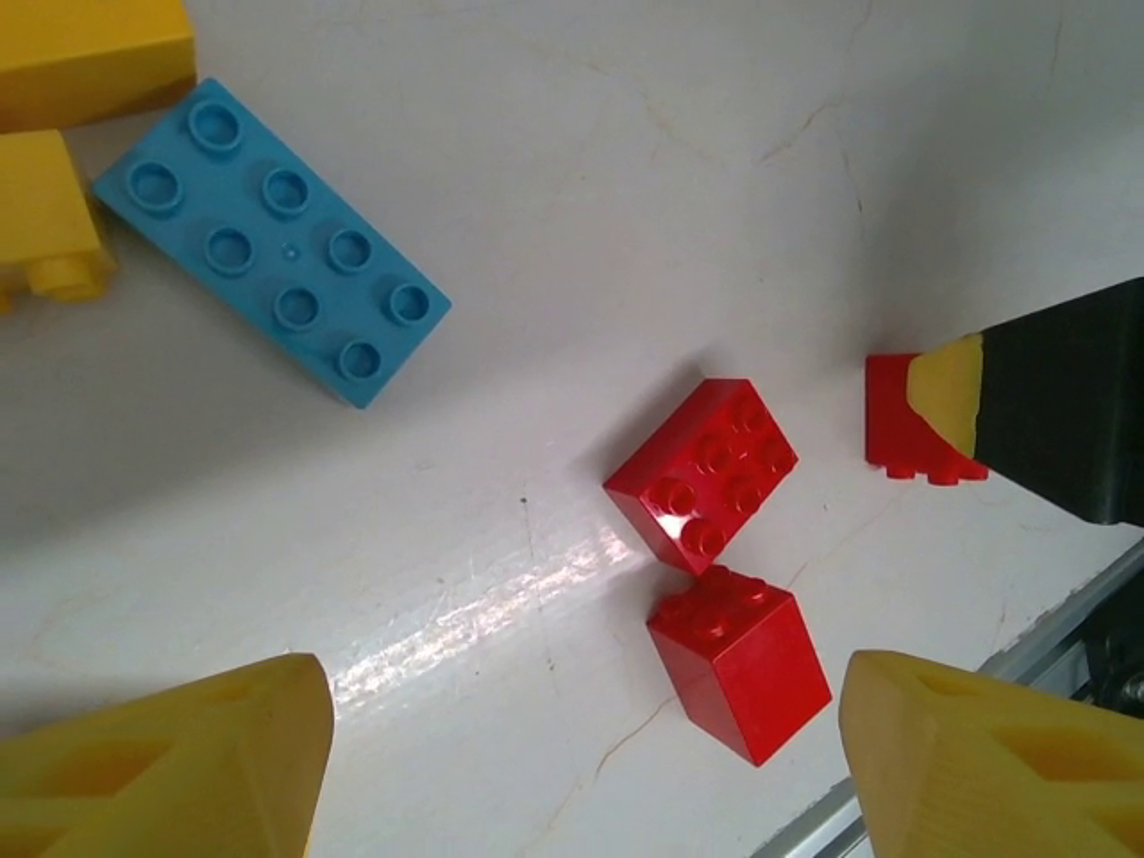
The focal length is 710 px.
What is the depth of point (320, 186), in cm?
14.2
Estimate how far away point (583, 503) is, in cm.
19.7
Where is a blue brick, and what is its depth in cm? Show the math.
Position in the image: (208, 186)
Edge pixels: (224, 301), (330, 188)
Size in pixels = sqrt((330 - 224)**2 + (301 - 188)**2) = 155 px
Actual size ~ 3.1 cm
Depth = focal length * actual size / size in pixels = 710 * 3.1 / 155 = 14.2 cm
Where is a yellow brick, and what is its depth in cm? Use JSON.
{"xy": [58, 258], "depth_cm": 11.5}
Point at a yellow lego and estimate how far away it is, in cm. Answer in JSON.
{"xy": [81, 61], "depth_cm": 11.5}
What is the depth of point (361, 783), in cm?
17.4
